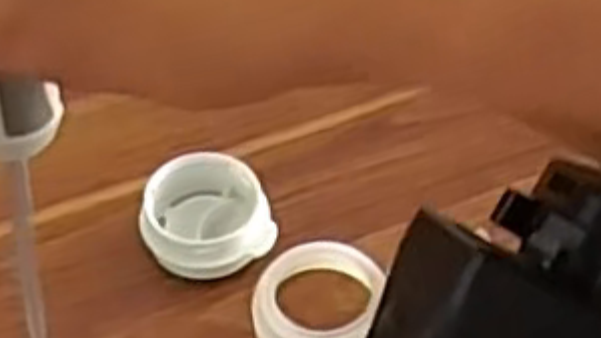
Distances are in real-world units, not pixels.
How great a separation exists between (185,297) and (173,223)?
0.028 m

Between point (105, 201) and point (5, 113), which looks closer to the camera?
point (5, 113)

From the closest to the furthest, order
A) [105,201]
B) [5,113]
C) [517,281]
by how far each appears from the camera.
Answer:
1. [517,281]
2. [5,113]
3. [105,201]

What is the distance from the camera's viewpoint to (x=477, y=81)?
0.504ft

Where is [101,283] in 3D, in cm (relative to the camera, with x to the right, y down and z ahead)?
(-6.6, 3.8, 39.8)

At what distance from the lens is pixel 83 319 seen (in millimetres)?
388

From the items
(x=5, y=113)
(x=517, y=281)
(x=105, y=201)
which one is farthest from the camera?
(x=105, y=201)

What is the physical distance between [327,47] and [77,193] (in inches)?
10.77

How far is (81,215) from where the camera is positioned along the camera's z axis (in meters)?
0.417

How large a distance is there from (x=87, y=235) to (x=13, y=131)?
0.153 m

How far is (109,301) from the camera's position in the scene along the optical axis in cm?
39.4

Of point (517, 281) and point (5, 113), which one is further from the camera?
point (5, 113)

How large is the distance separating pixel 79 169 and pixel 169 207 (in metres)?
0.039

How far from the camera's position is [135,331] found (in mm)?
386

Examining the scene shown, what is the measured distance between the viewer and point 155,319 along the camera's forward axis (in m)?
0.390

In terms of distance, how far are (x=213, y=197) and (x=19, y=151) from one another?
15.1cm

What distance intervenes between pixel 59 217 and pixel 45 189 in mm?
13

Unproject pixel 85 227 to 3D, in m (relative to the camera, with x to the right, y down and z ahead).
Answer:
(-0.074, 0.020, 0.414)

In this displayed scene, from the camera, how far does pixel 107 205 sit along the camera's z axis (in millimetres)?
420

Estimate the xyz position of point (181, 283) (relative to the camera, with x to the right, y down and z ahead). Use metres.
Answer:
(-0.040, 0.038, 0.400)

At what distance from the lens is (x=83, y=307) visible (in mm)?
391

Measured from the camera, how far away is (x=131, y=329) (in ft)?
1.267
